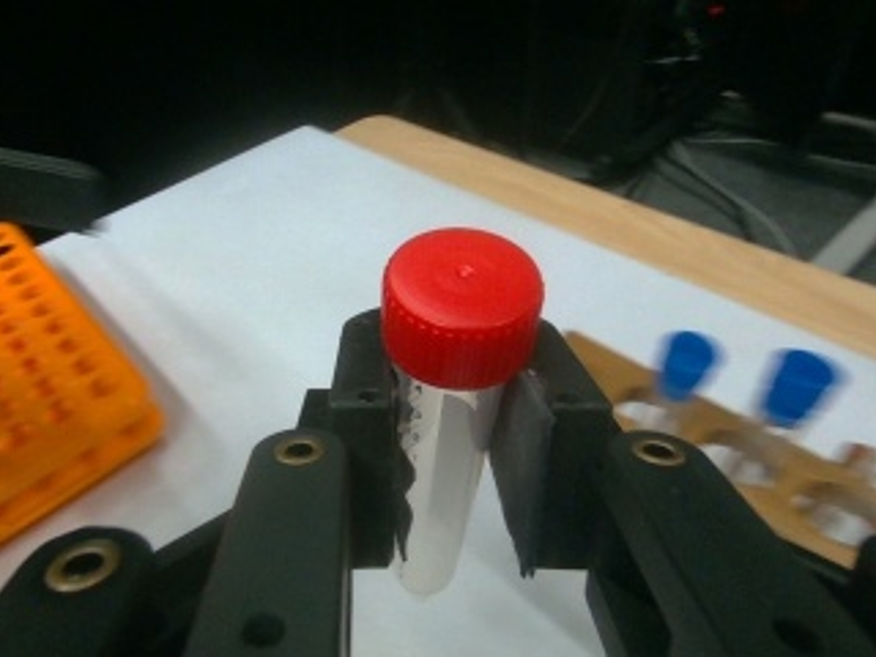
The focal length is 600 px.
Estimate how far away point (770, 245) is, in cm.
139.9
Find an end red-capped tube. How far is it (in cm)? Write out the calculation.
Location: (461, 280)
Edge pixels: (381, 307), (540, 307)
Apparent size = 540 - 381 = 159 px
Physical size ≈ 2.0 cm
Depth = focal length * physical size / apparent size = 600 * 2.0 / 159 = 7.5 cm
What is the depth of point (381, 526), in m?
0.081
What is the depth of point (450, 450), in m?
0.088
